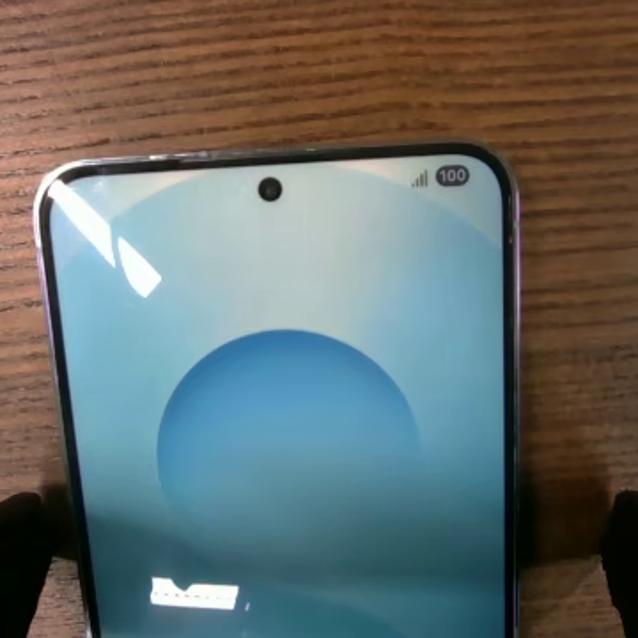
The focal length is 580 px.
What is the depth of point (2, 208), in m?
0.092
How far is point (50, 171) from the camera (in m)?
0.091
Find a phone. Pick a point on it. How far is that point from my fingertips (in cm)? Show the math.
Where the fingertips would meet: pixel (327, 523), depth: about 9.5 cm
Phone: pixel (282, 286), depth: about 8.7 cm
Forward = object depth - fingertip depth = 8.7 - 9.5 = -0.8 cm
Right of the fingertips: about -0.7 cm
Down from the fingertips: about -3.9 cm
Total distance = sqrt(forward^2 + right^2 + down^2) = sqrt((-0.8)^2 + (-0.7)^2 + (-3.9)^2) = 4.0 cm
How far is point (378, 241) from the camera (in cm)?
8.6
